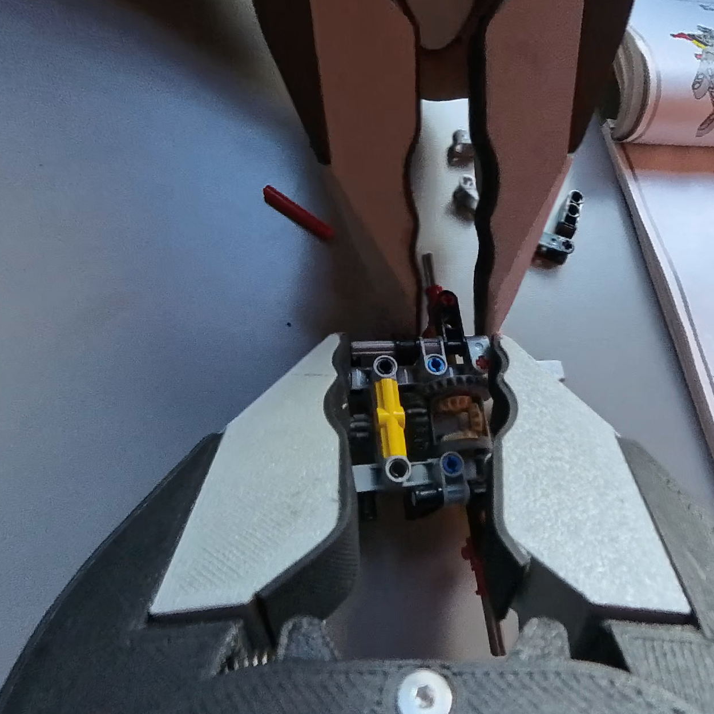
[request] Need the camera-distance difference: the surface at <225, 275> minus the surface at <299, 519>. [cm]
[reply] 10.4 centimetres
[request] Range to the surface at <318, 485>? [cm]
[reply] 8.2 centimetres
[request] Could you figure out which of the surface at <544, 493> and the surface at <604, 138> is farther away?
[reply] The surface at <604, 138>
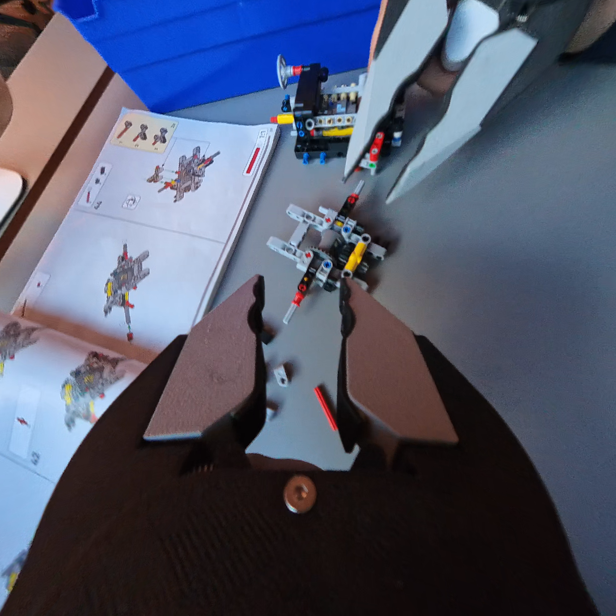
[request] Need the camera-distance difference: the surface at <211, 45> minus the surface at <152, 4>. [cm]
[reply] 3.3 centimetres
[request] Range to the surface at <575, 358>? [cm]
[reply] 18.5 centimetres
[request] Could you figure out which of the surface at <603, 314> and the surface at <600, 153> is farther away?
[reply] The surface at <600, 153>
